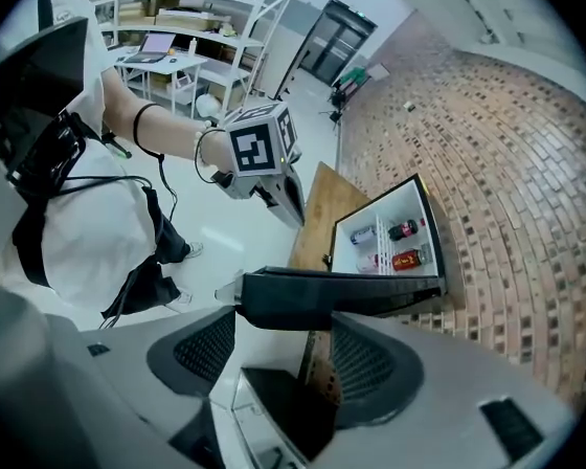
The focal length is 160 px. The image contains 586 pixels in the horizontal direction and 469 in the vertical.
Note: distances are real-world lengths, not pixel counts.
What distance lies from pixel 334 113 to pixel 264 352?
4793mm

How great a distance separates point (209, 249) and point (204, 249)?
0.142 feet

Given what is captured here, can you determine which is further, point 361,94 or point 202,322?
point 361,94

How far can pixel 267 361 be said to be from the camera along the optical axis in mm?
1094

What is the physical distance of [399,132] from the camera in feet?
4.47

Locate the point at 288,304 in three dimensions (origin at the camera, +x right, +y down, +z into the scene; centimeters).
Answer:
(-0.3, 4.1, 8.9)

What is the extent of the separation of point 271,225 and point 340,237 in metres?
0.89

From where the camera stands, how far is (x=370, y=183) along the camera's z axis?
153.2cm

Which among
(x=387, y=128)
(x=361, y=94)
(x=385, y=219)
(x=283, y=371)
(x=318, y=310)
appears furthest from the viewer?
(x=361, y=94)

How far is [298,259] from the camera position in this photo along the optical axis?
690mm

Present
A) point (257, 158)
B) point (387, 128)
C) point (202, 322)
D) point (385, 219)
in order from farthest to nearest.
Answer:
point (387, 128)
point (385, 219)
point (257, 158)
point (202, 322)

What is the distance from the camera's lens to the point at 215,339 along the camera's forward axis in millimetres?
66

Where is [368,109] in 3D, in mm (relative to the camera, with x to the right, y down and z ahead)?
(1382, -2223, 2233)

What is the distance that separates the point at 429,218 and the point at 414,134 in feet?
4.58

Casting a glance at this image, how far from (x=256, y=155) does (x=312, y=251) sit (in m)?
0.61

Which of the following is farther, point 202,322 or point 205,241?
point 205,241

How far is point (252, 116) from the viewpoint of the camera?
0.15 metres

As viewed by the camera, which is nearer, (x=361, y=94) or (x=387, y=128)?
(x=387, y=128)

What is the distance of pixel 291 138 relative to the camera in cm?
18.6

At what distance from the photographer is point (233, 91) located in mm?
1344

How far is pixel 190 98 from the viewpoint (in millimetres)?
1390

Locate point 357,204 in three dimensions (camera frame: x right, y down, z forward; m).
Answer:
(0.462, -0.212, 1.081)

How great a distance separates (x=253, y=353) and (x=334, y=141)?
3.61 m
